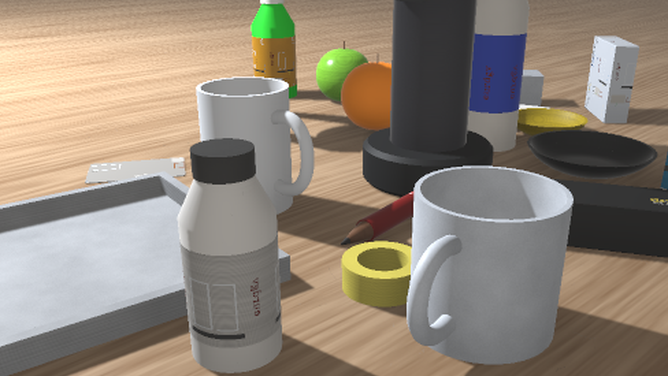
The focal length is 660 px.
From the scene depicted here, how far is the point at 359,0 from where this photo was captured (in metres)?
2.151

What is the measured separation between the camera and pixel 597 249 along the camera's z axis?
460 millimetres

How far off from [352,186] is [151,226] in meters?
0.176

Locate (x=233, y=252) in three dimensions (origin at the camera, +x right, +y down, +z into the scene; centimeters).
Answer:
(-4.7, 3.0, 30.9)

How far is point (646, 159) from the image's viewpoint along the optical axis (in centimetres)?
59.9

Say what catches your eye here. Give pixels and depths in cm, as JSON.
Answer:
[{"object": "mug", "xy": [486, 263], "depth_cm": 31.7}, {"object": "tray", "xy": [44, 276], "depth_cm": 42.4}, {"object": "marker", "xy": [382, 220], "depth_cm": 47.6}]

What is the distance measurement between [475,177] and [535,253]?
0.257 ft

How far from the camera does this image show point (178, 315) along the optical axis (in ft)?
1.253

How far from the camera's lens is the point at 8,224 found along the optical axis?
500 millimetres

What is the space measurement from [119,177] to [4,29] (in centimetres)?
110.9

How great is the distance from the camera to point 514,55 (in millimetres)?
640

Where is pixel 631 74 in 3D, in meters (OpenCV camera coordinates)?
(0.337, -0.128, 0.749)

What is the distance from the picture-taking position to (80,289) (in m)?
0.409

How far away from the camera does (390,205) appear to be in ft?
1.622
